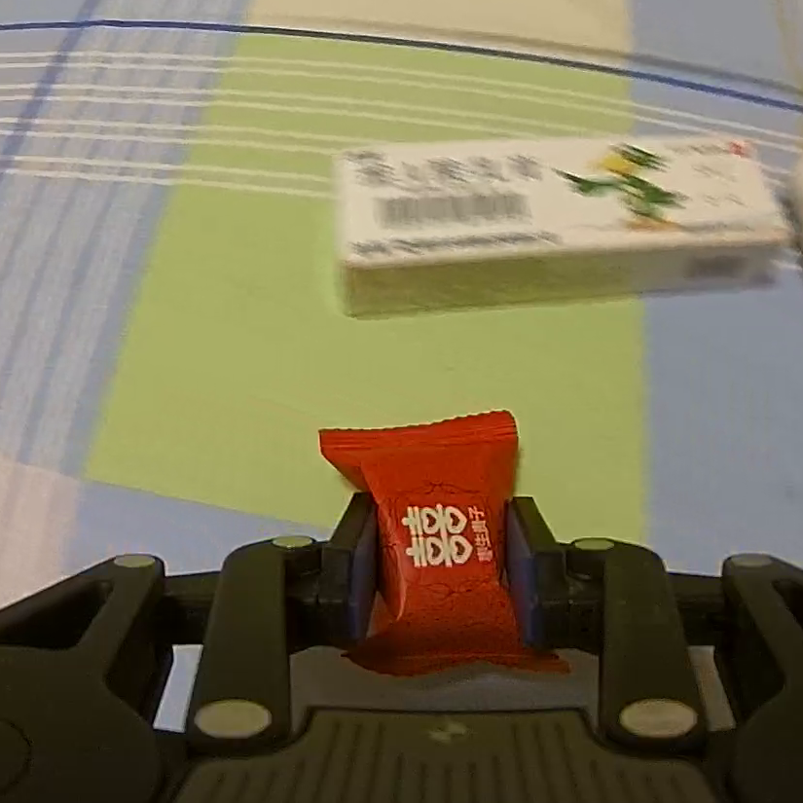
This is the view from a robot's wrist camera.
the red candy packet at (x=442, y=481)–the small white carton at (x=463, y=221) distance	7.0 cm.
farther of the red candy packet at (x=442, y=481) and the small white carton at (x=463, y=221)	The small white carton.
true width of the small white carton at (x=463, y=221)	4.5 cm.
